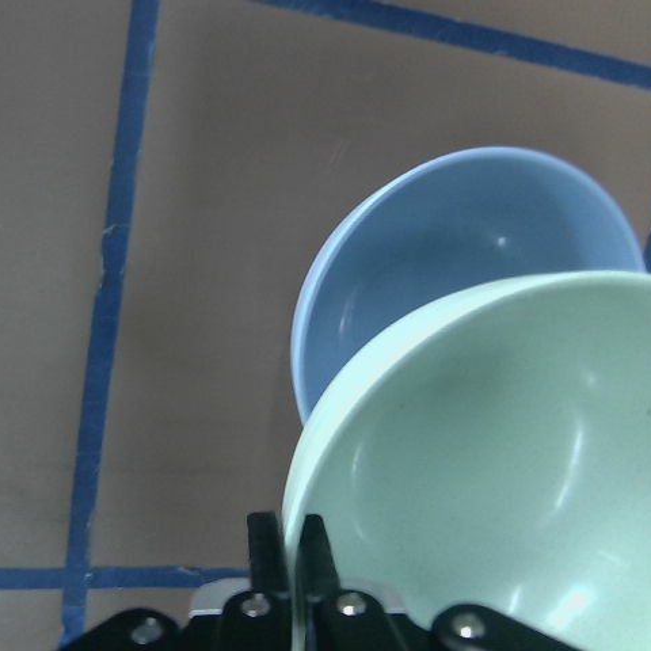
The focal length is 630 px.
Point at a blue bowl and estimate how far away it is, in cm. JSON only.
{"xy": [480, 216], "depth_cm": 24.3}
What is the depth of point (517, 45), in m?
0.258
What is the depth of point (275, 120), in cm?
24.4
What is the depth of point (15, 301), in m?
0.240
